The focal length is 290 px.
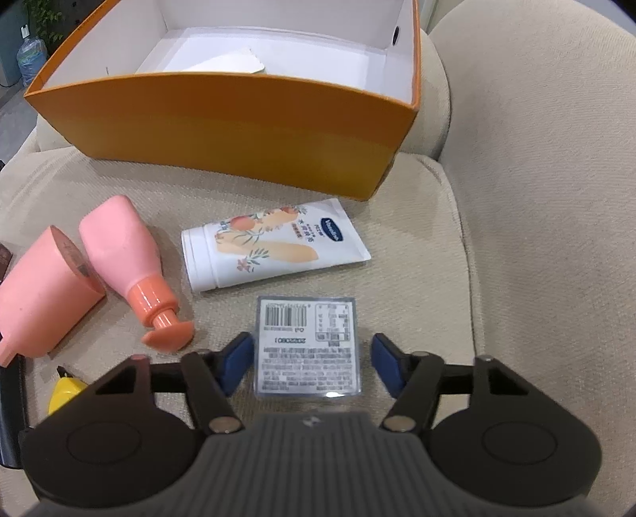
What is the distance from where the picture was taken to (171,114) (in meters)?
0.154

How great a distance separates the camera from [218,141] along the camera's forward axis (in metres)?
0.183

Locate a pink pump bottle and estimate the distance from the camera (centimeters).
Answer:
[131, 258], 14.4 centimeters

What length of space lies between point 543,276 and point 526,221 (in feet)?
0.156

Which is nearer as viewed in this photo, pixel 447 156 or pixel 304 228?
pixel 304 228

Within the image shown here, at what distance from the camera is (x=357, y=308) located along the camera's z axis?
189mm

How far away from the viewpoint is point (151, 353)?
154mm

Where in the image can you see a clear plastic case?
[307,345]

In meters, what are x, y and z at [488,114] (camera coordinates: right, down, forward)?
(0.173, -0.159, 0.235)

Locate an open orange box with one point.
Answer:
(238, 119)

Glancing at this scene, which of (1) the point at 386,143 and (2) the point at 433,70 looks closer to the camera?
(1) the point at 386,143

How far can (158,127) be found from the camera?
6.70 inches

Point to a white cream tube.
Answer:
(270, 246)

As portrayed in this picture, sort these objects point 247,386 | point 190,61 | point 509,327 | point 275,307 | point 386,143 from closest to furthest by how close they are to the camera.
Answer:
point 275,307 < point 247,386 < point 386,143 < point 509,327 < point 190,61

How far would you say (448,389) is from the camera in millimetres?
83

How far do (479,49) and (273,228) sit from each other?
0.335 metres

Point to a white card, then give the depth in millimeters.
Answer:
(234, 65), 220 millimeters

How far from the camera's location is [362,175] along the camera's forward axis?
19.8 centimetres

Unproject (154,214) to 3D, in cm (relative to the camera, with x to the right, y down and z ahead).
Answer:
(-12.4, -4.4, 20.1)

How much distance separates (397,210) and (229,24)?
305 millimetres

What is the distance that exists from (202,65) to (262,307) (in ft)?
0.829

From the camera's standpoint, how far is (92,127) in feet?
0.554
